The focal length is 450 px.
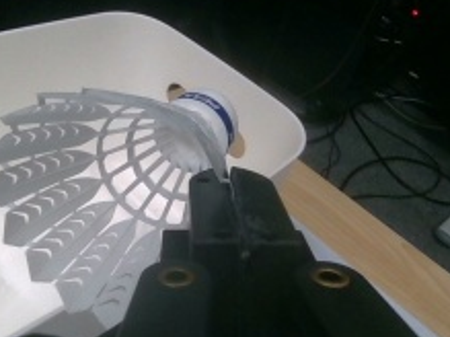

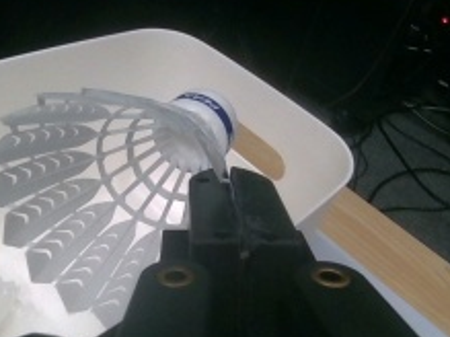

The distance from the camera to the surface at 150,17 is 1.3 m.
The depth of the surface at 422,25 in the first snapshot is 1.8 m.
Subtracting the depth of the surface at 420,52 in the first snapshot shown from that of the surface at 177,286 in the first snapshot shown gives -2.0 m.
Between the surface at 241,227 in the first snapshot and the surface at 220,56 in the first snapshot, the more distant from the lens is the surface at 220,56 in the first snapshot.
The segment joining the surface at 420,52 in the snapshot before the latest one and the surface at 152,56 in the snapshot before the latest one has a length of 2.0 m.
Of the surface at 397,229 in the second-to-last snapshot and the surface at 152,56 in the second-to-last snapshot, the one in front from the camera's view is the surface at 152,56 in the second-to-last snapshot.
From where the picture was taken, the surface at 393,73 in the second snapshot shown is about 1.6 m away.
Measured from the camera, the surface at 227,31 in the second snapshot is 1.6 m away.
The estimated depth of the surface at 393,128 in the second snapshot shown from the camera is 1.8 m.
